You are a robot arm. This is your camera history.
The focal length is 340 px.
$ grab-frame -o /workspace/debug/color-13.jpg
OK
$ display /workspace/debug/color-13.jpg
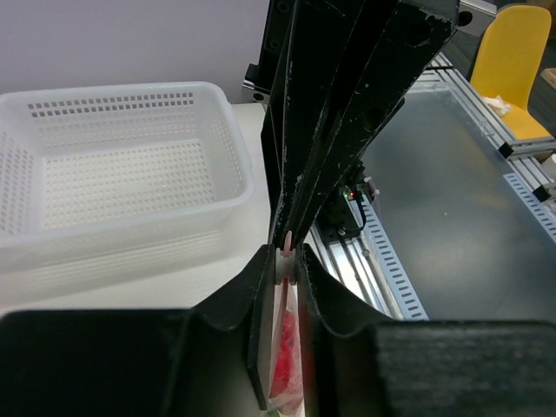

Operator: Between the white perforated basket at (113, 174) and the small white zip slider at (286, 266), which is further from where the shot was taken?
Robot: The white perforated basket.
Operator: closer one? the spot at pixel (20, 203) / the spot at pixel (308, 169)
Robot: The spot at pixel (308, 169).
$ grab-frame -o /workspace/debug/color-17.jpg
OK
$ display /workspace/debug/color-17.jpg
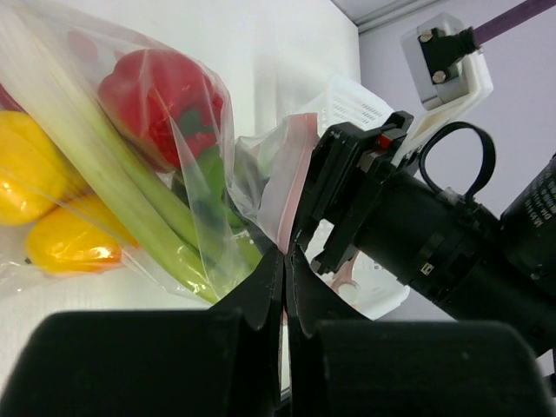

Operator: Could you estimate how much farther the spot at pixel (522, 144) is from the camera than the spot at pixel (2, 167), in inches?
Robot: About 16.0 in.
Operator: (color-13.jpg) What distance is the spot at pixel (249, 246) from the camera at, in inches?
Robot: About 21.4 in.
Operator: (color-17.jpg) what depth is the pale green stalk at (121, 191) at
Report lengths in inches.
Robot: About 9.3 in.
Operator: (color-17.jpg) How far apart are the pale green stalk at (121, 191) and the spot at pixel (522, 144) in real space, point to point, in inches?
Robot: About 26.8 in.
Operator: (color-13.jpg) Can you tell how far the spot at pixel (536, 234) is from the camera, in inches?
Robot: About 25.9 in.
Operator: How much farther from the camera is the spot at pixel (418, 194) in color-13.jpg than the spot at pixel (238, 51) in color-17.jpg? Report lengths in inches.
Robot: 7.8 in.
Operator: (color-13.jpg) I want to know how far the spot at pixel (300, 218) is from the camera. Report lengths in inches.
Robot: About 5.9 in.
